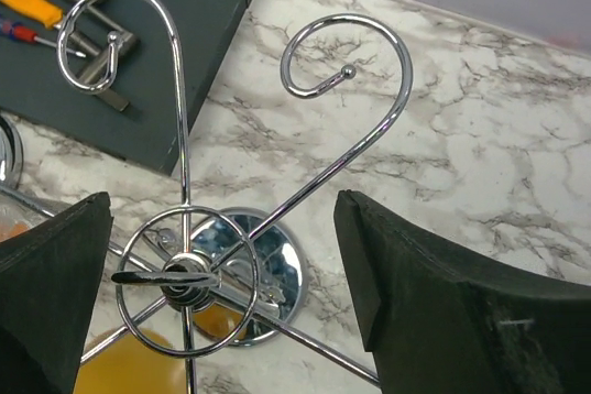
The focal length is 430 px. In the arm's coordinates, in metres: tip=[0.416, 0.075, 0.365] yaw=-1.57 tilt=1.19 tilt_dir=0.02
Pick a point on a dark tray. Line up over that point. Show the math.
Dark tray: at (123, 9)
Where the gripper would land: (254, 261)
Error right in the picture ≈ -0.153 m
Error up in the picture ≈ 0.297 m
Picture right, in the arm's axes = (cos(yaw), sin(yaw)) = (cos(-1.57), sin(-1.57)) = (0.001, -1.000)
Picture up, in the arm's axes = (-sin(yaw), cos(yaw)) = (1.000, 0.001)
Move = error right * picture right + error up * picture up = -0.153 * (0.001, -1.000) + 0.297 * (1.000, 0.001) = (0.297, 0.153) m
New position = tip + move = (0.416, 0.075) + (0.297, 0.153) = (0.713, 0.228) m
Distance to move = sqrt(0.297^2 + 0.153^2) = 0.334 m
Lined up before the move (within 0.02 m)? 0.334 >= 0.02, so no
